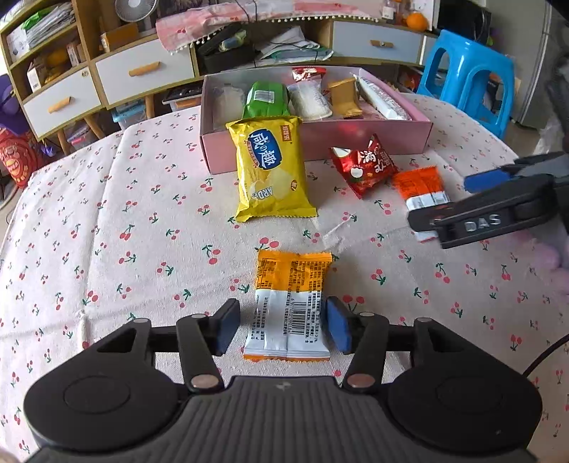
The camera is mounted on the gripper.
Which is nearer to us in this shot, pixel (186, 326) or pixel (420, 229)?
Pixel (186, 326).

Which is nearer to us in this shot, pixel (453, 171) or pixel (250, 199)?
Pixel (250, 199).

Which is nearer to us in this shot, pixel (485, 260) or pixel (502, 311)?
Pixel (502, 311).

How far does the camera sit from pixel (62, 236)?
Around 20.9 cm.

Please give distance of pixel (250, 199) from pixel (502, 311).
Around 22.8 cm.

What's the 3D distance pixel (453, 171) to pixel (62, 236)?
Around 44.5 cm.

